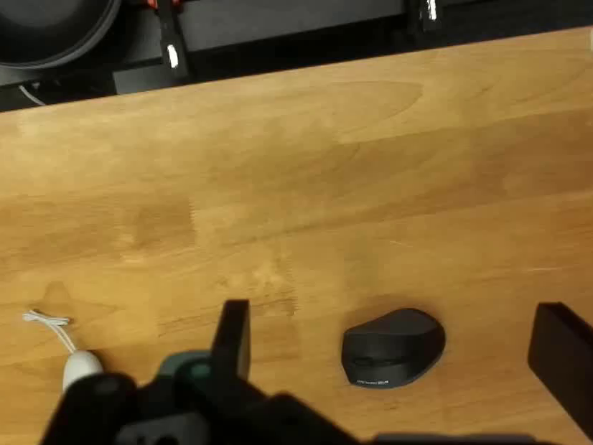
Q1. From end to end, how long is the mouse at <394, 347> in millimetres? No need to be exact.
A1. 103 millimetres

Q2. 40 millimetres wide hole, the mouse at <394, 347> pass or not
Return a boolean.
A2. False

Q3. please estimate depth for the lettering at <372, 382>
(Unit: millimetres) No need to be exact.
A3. 498 millimetres

